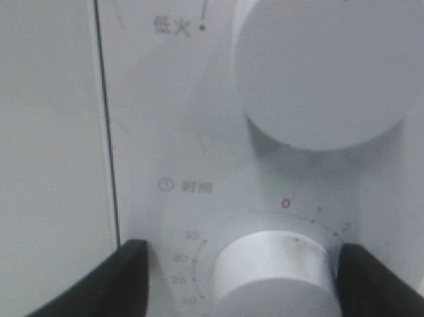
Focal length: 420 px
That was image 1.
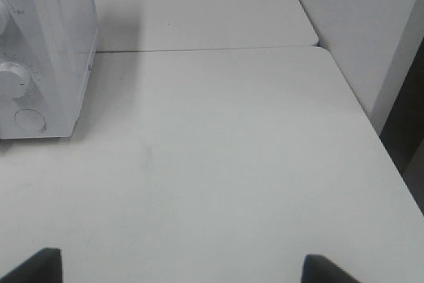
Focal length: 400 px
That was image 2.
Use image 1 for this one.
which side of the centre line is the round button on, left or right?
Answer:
Right.
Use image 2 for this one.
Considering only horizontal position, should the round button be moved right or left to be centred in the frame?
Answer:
Right.
